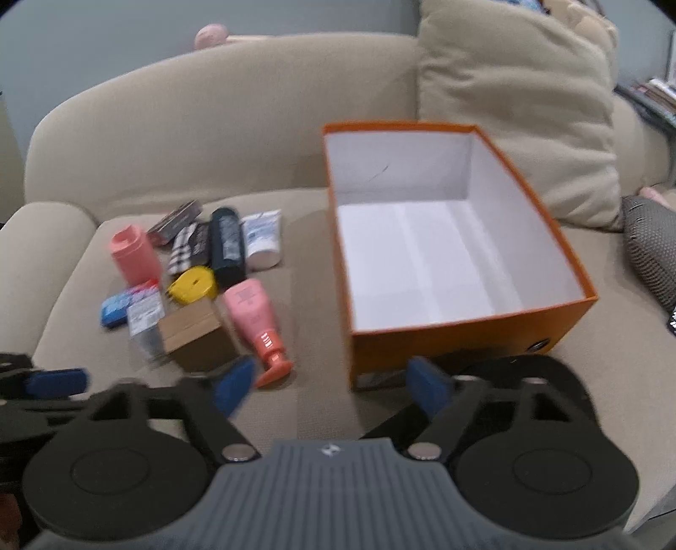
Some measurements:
How far back from the lens is the surface at (369, 429)? [mm] Leave out the unit. 247
How far from the camera would you say the surface at (445, 289) is? [mm] Leave out the unit. 338
Give me the range from the camera to the surface at (479, 132). [mm] Leave out the unit. 350
Is the surface at (522, 308) less than 240 mm from the camera? Answer yes or no. No
what depth is the surface at (187, 395) at
[mm] Leave out the unit. 76
What's the 3D distance the surface at (187, 395) to the surface at (138, 341)? [mm] Leave out the unit. 242
the surface at (138, 341) further from lens than the surface at (212, 64)
Answer yes or no. No
how far between the surface at (479, 132) and the surface at (445, 289)
[mm] Leave out the unit. 214
